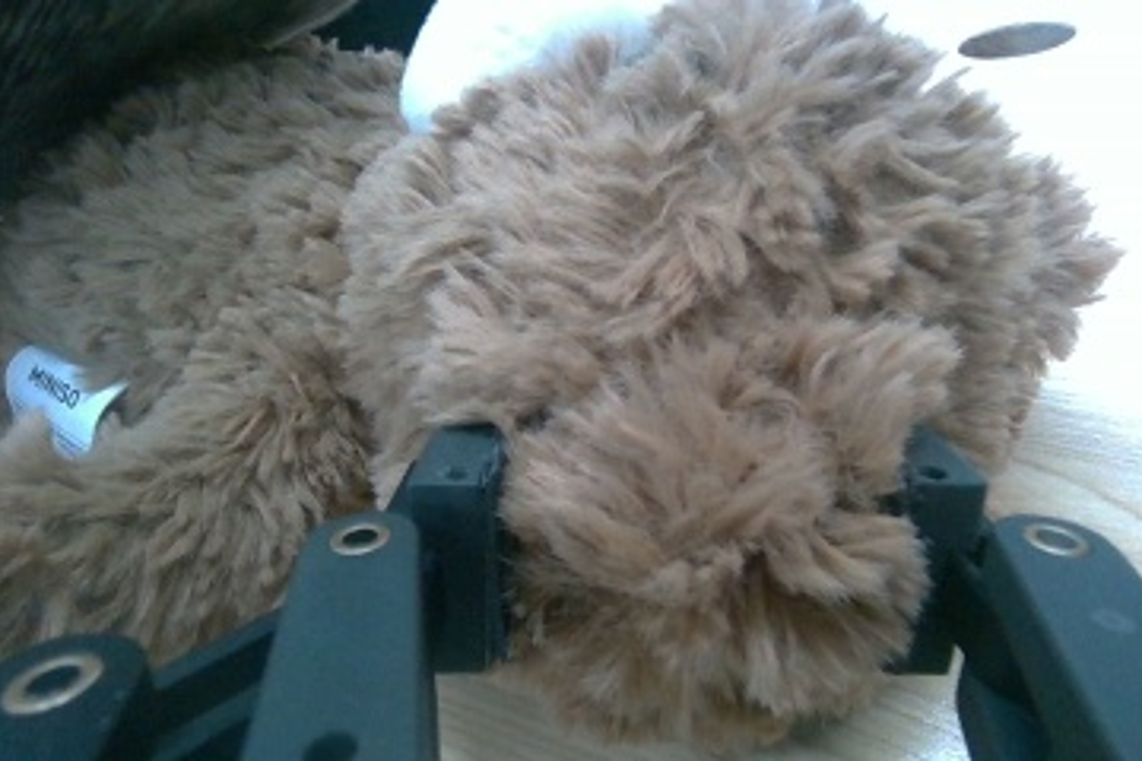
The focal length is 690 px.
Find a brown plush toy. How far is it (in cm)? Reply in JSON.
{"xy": [715, 258], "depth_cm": 8.0}
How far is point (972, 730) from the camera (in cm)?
6.6
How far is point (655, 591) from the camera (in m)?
0.073
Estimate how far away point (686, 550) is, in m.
0.074
